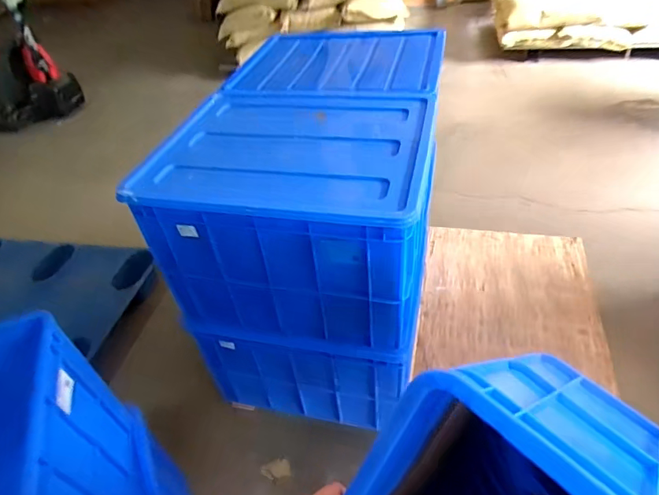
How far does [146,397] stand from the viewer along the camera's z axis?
1.40 m

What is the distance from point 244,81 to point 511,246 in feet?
3.87

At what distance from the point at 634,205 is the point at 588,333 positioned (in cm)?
113.0

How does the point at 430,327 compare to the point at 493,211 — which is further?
the point at 493,211

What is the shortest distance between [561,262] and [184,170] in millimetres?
1393

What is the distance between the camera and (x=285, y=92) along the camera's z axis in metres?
1.19

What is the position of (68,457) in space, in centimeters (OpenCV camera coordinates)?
(-45.3, 36.4, 77.1)

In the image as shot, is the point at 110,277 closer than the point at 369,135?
No

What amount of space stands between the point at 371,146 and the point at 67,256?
60.71 inches

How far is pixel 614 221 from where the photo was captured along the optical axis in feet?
6.14

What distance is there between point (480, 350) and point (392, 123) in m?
0.85

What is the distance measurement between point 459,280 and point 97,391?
124.0cm

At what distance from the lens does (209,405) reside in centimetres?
151.0

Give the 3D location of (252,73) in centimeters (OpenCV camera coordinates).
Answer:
(-22.2, -50.5, 128.9)

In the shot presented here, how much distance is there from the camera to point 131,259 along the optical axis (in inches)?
73.13

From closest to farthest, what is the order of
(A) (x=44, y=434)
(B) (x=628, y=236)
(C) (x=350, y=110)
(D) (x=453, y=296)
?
(A) (x=44, y=434)
(C) (x=350, y=110)
(D) (x=453, y=296)
(B) (x=628, y=236)

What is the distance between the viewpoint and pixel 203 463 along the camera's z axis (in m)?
1.45

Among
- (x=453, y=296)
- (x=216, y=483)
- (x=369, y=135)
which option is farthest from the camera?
(x=453, y=296)

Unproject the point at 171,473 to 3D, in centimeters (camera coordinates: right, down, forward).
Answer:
(-47.8, 68.6, 135.0)

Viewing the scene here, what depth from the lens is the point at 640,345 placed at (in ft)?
5.57

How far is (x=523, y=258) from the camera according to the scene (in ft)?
5.60

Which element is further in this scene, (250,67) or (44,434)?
(250,67)

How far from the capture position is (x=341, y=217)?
2.547ft
